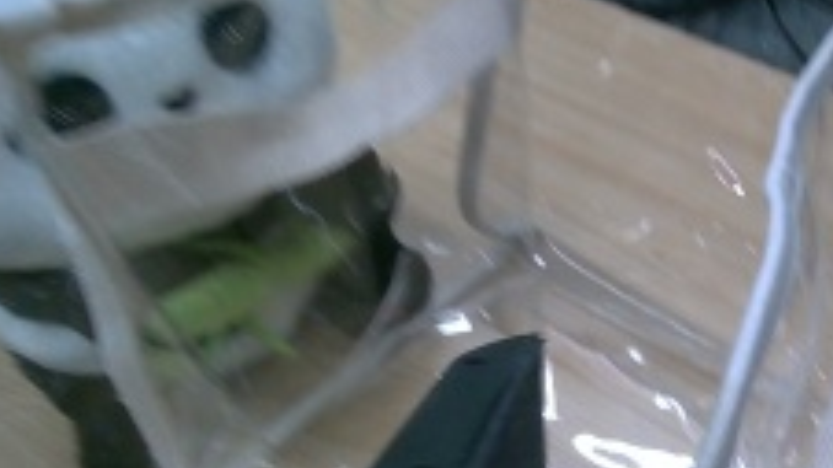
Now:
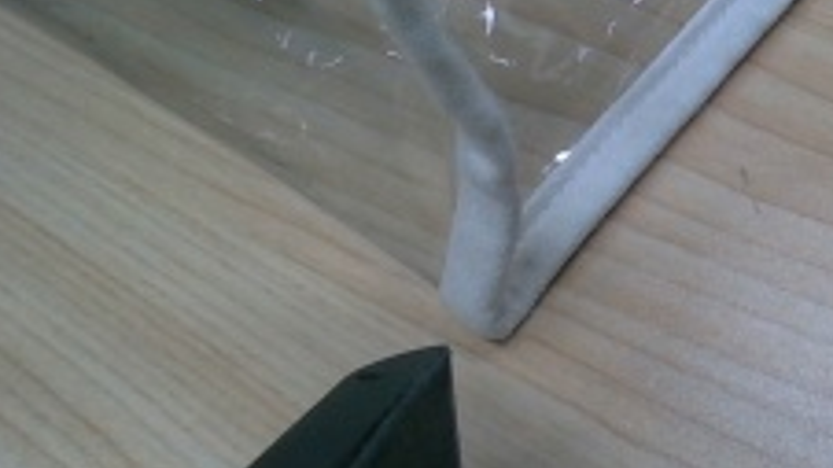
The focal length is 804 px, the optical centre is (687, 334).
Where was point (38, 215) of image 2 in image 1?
out of view
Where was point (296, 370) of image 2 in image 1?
out of view
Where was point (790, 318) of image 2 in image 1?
out of view
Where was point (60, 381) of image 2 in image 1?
out of view
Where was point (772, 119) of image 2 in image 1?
out of view
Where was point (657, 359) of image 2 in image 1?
out of view
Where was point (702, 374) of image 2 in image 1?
out of view
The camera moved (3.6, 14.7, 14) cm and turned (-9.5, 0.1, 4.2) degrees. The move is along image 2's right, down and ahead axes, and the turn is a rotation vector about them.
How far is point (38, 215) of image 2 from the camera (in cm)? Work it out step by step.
Same point in image 1: out of view, so can't triangulate
Depth ≈ 12.6 cm
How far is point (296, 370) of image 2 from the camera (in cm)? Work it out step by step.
Same point in image 1: out of view, so can't triangulate
Depth ≈ 11.3 cm
